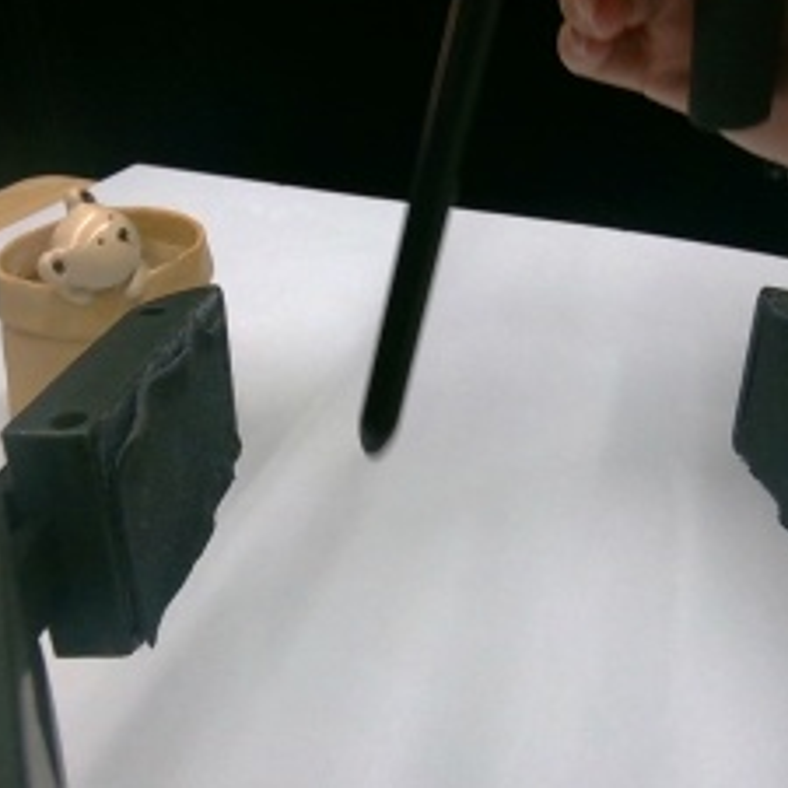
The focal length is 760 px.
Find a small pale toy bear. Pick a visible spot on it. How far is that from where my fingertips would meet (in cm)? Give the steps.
Where the fingertips would meet: pixel (502, 381), depth ≈ 11.2 cm
Small pale toy bear: pixel (92, 260), depth ≈ 23.8 cm
Forward = object depth - fingertip depth = 23.8 - 11.2 = 12.6 cm
Right of the fingertips ≈ -11.7 cm
Down from the fingertips ≈ -3.6 cm
Total distance = √(forward² + right² + down²) = √(12.6² + (-11.7)² + (-3.6)²) = 17.6 cm
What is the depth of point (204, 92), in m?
1.066
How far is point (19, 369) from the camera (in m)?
0.271
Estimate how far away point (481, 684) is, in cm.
22.0
